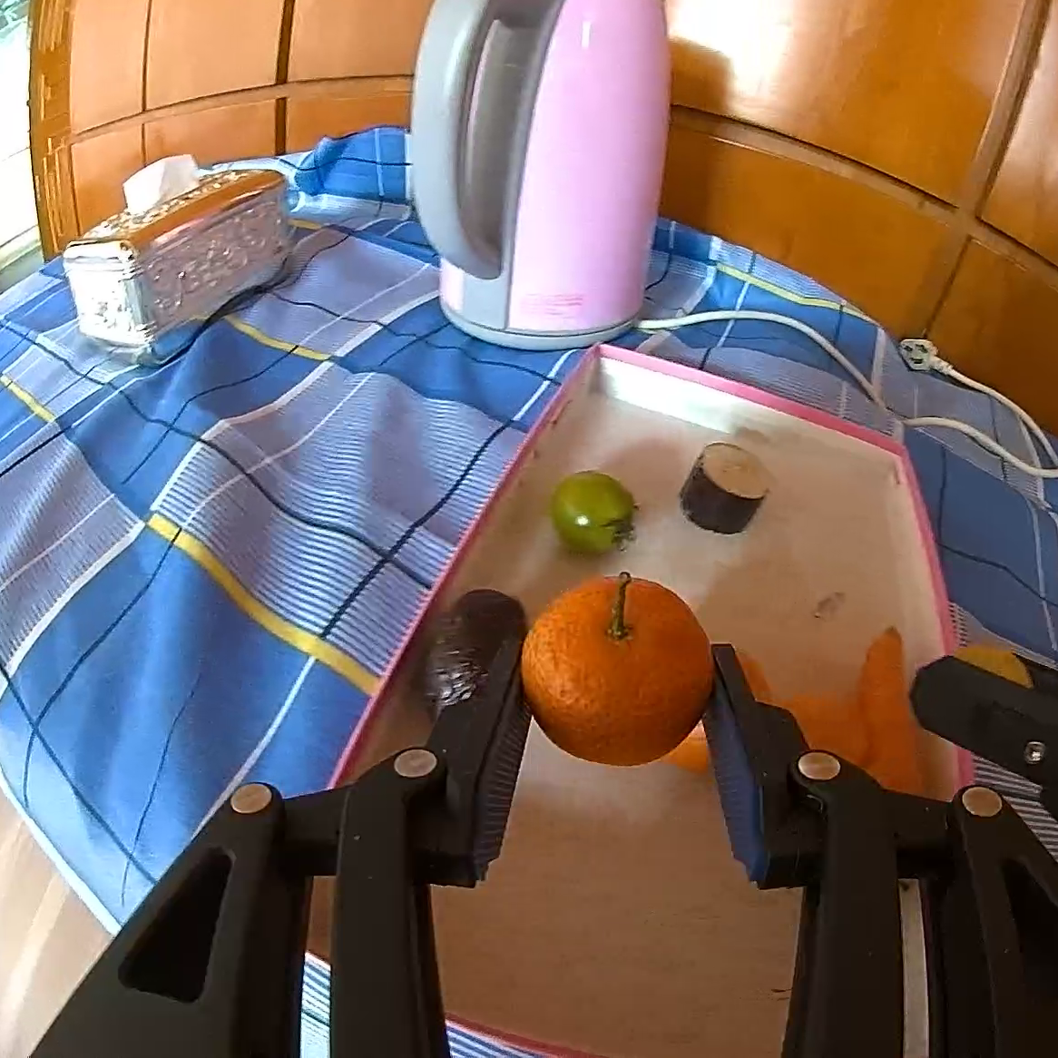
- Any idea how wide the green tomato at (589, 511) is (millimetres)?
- 32 mm, roughly.
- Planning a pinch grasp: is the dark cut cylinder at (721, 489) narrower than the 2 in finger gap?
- Yes.
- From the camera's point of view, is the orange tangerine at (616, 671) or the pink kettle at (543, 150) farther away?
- That would be the pink kettle.
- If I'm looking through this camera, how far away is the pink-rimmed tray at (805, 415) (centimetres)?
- Its depth is about 29.0 cm.
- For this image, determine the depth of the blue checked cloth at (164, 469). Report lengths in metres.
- The camera is 0.208 m from the blue checked cloth at (164, 469).
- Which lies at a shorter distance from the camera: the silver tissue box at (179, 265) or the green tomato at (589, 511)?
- Going with the green tomato.
